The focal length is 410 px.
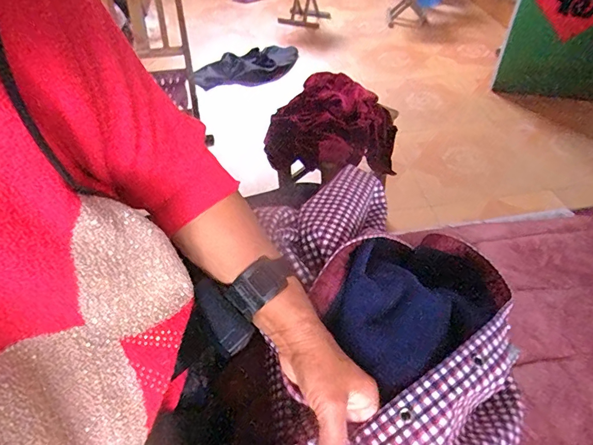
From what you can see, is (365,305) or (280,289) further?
(365,305)

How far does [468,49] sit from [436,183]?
1330 mm

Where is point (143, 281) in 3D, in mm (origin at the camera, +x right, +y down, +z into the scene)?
(-113, 43, 302)

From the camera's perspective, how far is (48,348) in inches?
9.84

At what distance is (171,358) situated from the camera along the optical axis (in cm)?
30.7

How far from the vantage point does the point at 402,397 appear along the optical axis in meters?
0.356

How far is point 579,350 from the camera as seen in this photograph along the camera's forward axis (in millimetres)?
530

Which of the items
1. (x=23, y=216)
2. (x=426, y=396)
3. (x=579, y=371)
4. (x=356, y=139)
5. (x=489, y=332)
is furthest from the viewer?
(x=356, y=139)

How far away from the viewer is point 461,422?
14.95 inches

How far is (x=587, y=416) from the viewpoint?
1.583 ft

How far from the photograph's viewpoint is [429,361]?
1.223 feet

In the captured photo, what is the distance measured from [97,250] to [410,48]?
9.013ft

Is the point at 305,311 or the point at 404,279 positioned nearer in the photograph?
the point at 305,311

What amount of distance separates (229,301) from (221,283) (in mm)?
21

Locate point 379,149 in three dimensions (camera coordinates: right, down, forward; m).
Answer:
(0.239, -0.211, 1.187)

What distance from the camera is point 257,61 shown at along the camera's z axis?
8.333 feet

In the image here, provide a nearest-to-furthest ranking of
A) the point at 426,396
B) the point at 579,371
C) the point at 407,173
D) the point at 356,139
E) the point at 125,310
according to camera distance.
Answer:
the point at 125,310 → the point at 426,396 → the point at 579,371 → the point at 356,139 → the point at 407,173

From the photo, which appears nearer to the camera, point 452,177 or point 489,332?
point 489,332

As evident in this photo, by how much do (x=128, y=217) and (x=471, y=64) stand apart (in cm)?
253.3

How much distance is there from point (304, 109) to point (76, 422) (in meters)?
1.038

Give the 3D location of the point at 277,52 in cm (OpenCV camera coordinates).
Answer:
(-11.7, -107.1, 259.4)

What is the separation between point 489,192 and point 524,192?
0.122 meters

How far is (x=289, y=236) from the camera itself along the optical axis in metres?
0.489
